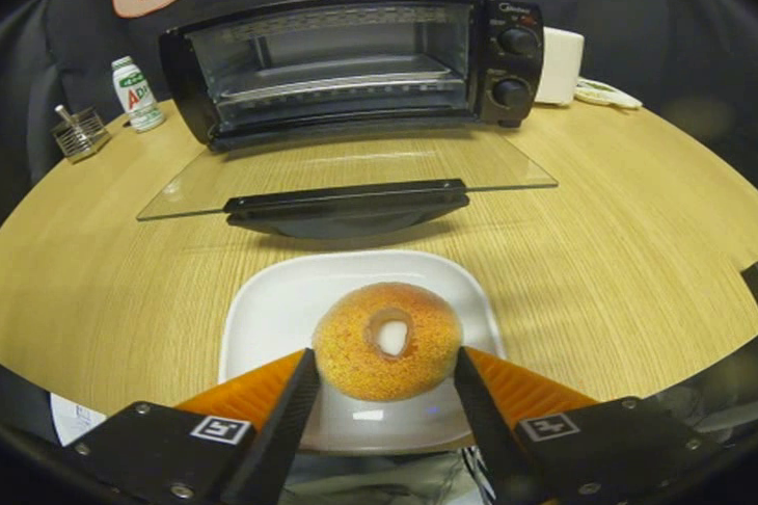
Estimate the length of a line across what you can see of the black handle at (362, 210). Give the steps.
Real size: about 14.4 cm
Edges: (227, 222), (468, 201)
Size in the image = sqrt((468 - 227)^2 + (222 - 201)^2) = 242 px
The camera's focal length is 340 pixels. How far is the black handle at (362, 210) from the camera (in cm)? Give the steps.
Distance = focal length * real size / size in the image = 340 * 14.4 / 242 = 20.2 cm
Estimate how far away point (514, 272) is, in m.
0.205
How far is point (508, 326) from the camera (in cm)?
17.7
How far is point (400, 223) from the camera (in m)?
0.210
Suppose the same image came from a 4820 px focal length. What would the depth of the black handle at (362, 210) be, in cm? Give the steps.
Distance = focal length * real size / size in the image = 4820 * 14.4 / 242 = 286.8 cm
